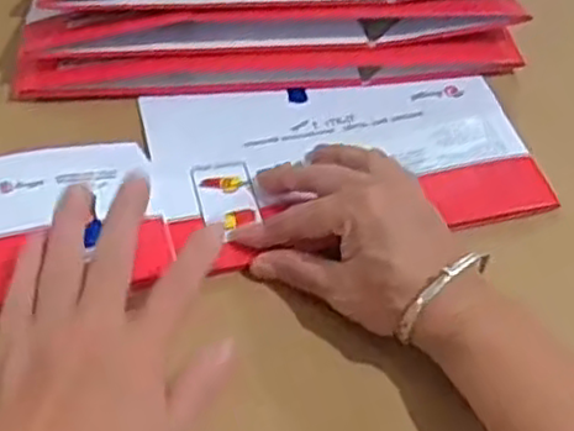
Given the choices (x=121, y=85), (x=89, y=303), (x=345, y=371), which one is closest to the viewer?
(x=89, y=303)

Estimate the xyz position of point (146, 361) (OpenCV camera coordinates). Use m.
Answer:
(-0.060, 0.062, 0.355)

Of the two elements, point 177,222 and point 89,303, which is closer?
point 89,303

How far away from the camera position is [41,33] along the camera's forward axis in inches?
21.74

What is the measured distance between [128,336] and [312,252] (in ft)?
0.40

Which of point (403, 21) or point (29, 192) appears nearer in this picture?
point (29, 192)

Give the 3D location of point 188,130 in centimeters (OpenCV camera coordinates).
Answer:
(-6.4, -5.5, 53.9)

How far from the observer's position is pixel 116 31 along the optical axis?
1.840 feet

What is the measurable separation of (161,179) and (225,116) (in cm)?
7.2

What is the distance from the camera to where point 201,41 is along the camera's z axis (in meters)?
0.57

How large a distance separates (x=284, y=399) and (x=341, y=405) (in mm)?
29

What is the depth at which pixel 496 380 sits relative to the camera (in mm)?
380

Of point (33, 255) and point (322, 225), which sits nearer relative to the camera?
point (33, 255)

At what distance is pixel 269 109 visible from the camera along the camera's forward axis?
55.9 centimetres

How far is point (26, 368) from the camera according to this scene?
1.136 ft

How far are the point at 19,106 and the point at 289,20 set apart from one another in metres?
0.19

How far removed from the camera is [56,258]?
38.6cm

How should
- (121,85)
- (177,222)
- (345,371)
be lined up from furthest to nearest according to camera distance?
1. (121,85)
2. (177,222)
3. (345,371)

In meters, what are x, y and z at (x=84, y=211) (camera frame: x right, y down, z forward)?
(-0.097, -0.002, 0.400)

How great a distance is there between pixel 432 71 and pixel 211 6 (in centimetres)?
15.8

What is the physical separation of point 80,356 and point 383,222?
0.16 m

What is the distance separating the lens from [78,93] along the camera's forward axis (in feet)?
1.82

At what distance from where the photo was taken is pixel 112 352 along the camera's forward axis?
1.151 ft
